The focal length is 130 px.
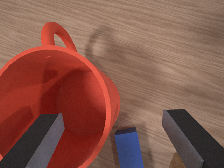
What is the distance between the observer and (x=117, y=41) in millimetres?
182

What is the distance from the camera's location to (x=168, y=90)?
16.9 cm

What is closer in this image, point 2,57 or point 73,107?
point 73,107

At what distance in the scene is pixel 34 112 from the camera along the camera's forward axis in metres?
0.14

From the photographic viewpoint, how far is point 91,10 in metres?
0.19

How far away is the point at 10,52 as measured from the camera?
7.91 inches

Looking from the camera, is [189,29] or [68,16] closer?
[189,29]

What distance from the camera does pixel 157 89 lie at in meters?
0.17

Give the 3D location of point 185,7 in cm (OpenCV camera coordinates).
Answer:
(9.5, -9.9, 17.4)

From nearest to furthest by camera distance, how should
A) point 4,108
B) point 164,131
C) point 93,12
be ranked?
point 4,108 → point 164,131 → point 93,12

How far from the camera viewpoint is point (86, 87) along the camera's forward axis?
17.8 centimetres

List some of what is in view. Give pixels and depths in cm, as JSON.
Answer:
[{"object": "mug", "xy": [57, 92], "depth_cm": 18.2}, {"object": "block", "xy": [129, 148], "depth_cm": 14.9}]

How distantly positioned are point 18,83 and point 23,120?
3.5 cm

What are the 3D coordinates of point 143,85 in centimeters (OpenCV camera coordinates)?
(4.0, 0.2, 17.3)

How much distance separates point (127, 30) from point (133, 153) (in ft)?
0.50

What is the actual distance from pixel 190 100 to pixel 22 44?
9.66 inches

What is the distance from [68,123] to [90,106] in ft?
0.12

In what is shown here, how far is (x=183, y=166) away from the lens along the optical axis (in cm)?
13.3
